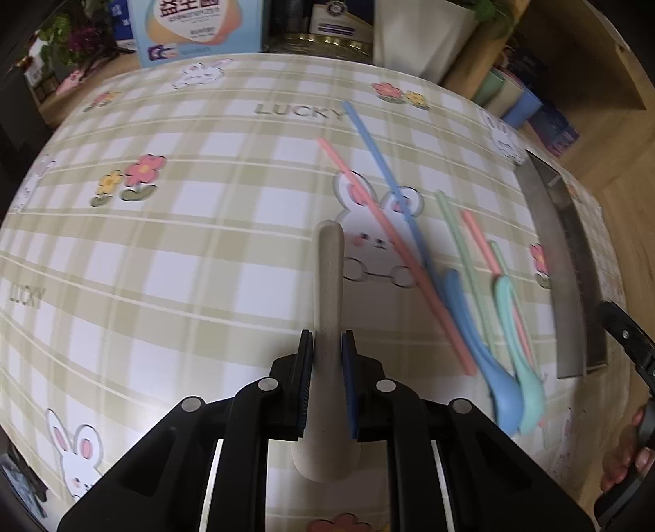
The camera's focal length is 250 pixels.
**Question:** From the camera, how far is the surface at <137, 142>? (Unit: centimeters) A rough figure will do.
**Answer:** 18 centimeters

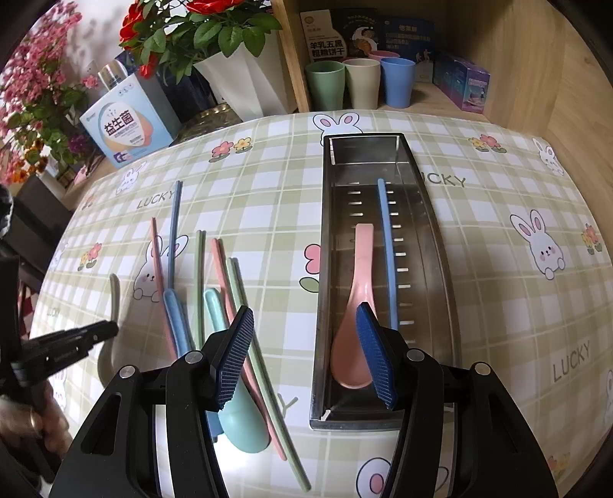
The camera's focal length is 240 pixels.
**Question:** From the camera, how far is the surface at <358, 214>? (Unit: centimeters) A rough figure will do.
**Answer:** 24 centimeters

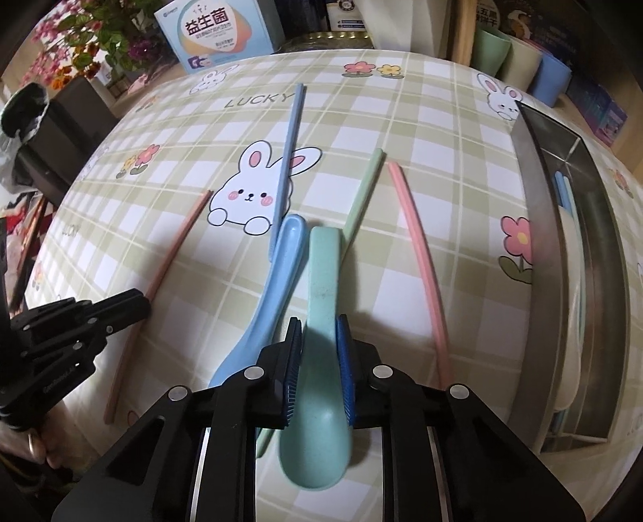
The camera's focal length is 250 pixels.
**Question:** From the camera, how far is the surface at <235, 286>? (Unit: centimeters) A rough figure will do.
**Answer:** 15 centimeters

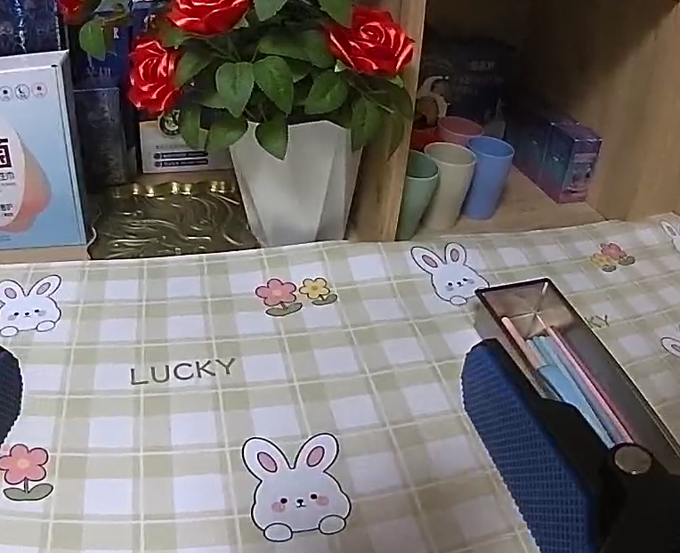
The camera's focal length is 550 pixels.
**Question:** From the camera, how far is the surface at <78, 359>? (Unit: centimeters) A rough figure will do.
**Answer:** 46 centimeters

